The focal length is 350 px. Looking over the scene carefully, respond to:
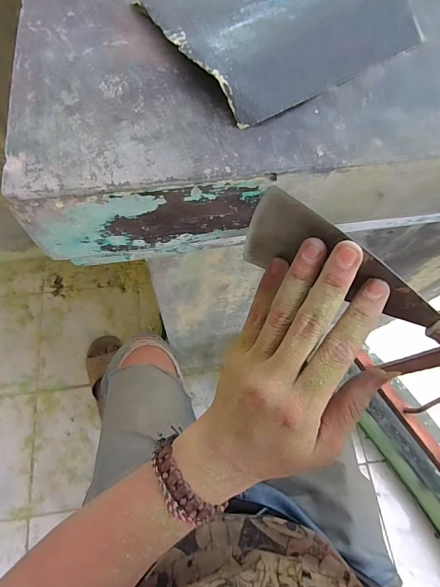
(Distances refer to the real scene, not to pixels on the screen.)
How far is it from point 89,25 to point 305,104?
0.474ft

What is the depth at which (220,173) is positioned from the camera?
17.9cm

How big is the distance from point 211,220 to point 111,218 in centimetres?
6.0

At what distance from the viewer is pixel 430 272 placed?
0.546 metres

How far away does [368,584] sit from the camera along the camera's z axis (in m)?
0.417

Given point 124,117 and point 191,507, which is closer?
point 124,117

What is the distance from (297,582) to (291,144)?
0.315 metres

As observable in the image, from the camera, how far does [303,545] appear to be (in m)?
0.348

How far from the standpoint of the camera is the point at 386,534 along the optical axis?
1000 mm

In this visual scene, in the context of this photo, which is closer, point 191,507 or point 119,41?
point 119,41

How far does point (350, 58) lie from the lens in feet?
0.674

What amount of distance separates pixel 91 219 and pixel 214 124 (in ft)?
0.283

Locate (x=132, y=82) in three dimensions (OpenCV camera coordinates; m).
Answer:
(-0.051, -0.122, 0.194)

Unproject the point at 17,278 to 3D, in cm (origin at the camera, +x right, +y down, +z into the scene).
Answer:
(-65.6, -5.0, 111.1)

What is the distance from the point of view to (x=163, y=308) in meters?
0.490

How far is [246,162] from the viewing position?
182 mm

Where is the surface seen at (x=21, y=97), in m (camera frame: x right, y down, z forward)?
(-0.110, -0.109, 0.184)

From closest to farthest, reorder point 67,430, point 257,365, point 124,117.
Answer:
point 124,117, point 257,365, point 67,430

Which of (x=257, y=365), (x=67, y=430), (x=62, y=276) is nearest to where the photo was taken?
(x=257, y=365)

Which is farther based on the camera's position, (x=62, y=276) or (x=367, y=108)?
(x=62, y=276)

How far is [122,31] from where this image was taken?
0.207 metres

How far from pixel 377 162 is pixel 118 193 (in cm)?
13.8

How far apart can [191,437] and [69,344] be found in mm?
907
